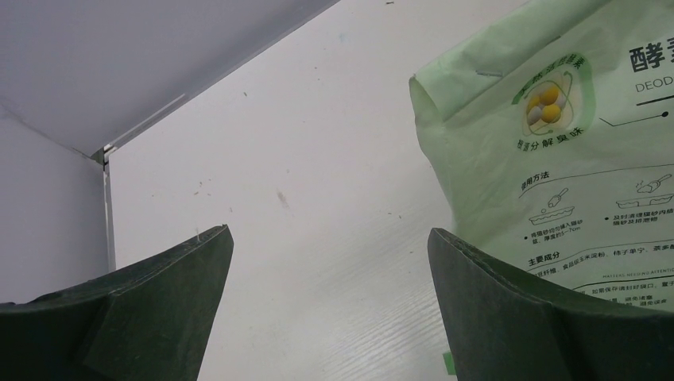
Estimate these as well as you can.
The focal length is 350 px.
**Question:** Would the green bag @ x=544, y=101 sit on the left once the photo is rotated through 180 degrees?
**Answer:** Yes

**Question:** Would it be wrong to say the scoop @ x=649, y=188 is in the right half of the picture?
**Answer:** No

